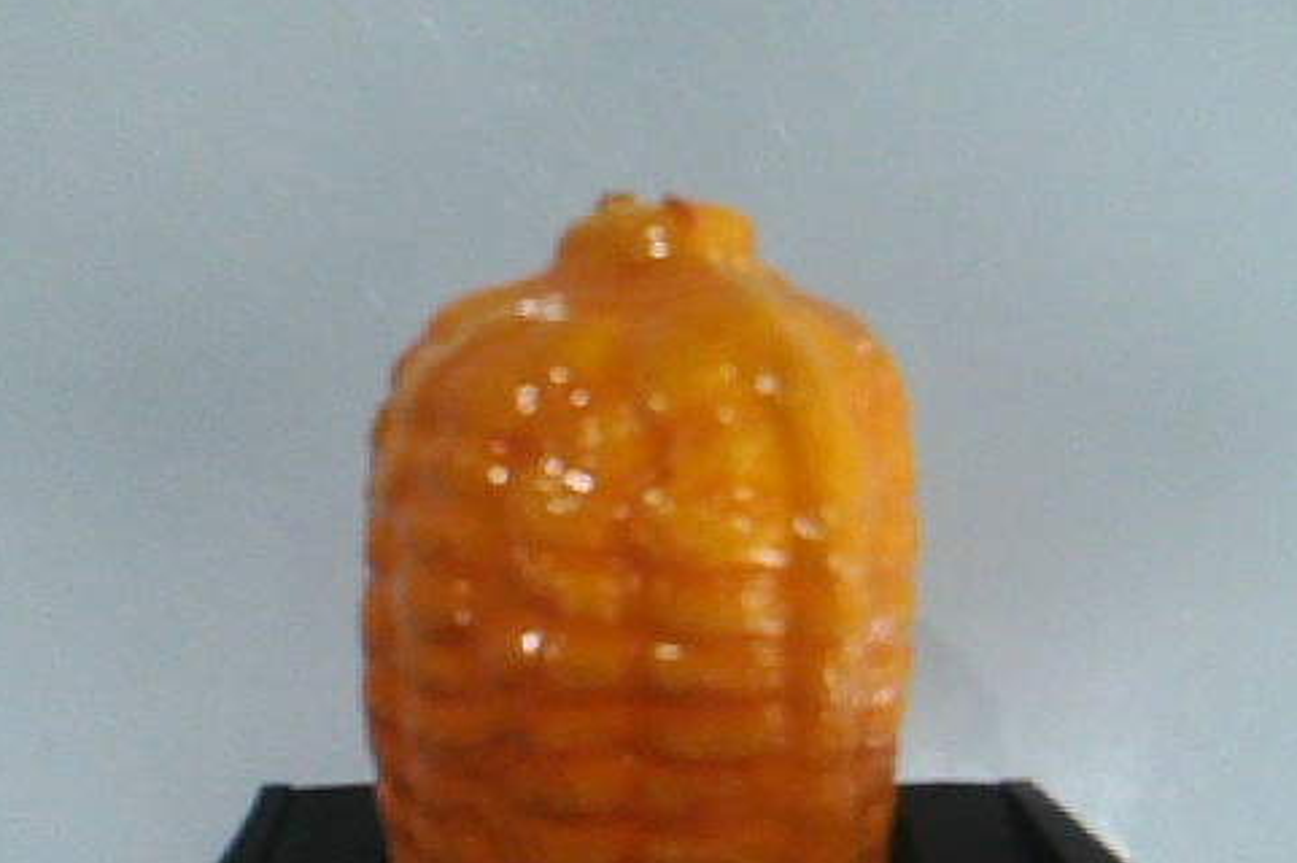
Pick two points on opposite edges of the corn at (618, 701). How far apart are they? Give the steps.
Actual size ≈ 3.9 cm
Edges: (368, 701), (904, 701)
Apparent size = 904 − 368 = 536 px
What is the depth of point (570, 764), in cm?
8.7
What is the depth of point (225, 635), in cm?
18.5
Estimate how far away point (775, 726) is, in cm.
8.8
